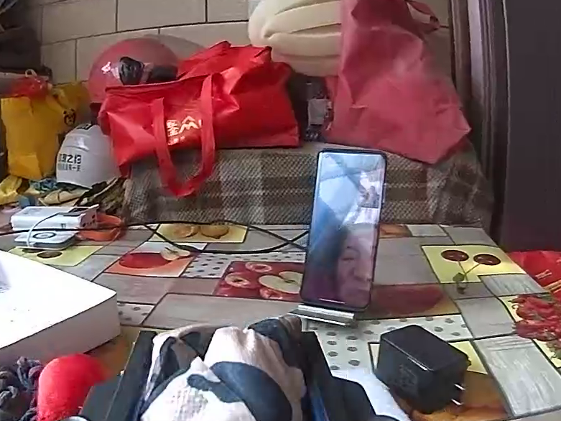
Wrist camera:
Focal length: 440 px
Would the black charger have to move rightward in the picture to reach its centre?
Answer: no
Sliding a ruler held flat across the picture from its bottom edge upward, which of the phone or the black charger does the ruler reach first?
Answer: the black charger
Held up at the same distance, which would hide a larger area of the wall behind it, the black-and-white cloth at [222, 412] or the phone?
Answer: the phone
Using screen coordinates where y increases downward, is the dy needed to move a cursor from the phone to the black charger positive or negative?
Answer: positive
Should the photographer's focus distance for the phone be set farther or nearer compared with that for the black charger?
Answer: farther
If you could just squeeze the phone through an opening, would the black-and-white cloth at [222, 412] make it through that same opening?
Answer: yes
